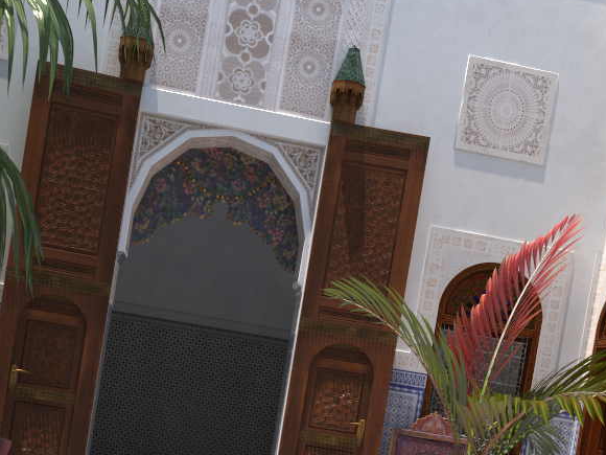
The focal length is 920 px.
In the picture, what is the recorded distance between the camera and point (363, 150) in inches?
215

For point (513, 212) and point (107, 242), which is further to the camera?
point (513, 212)

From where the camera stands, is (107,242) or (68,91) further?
(107,242)

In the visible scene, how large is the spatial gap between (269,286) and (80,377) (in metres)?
3.24

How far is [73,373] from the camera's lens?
504cm

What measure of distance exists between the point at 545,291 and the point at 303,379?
5.15ft

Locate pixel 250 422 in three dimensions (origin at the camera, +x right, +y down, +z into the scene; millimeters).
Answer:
(-465, 1692, 7917)

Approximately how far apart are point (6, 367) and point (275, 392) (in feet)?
11.2

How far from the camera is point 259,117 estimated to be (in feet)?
18.0

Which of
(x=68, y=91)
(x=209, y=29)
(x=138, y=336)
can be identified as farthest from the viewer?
(x=138, y=336)

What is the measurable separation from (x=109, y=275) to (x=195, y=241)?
296 cm

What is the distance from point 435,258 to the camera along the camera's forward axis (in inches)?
217

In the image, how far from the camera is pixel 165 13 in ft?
18.0

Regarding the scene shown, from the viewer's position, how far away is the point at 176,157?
5.63 metres

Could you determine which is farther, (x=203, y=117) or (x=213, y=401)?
(x=213, y=401)

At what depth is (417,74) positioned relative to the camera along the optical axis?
18.6 ft

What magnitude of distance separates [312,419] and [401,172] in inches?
59.5

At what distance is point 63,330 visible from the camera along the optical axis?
5.07 m

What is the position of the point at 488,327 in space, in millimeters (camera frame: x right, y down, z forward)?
(928, 498, 4596)

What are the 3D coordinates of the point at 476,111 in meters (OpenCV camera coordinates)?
(1.02, -0.66, 5.67)

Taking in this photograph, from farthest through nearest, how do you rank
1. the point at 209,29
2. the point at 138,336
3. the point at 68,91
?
the point at 138,336 → the point at 209,29 → the point at 68,91

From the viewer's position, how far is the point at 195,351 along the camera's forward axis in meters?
7.95

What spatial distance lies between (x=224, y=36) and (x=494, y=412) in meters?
2.75
